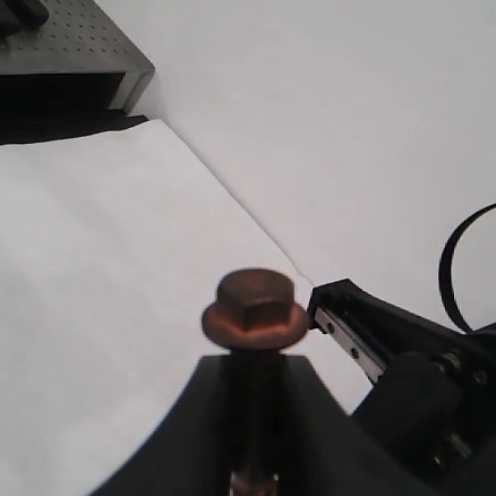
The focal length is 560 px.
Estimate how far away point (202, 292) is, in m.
0.672
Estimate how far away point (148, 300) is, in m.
0.608
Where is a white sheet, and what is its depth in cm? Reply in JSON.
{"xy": [53, 271], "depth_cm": 55.5}
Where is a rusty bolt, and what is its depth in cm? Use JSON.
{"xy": [262, 299], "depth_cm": 9.6}
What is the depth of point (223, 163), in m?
0.840
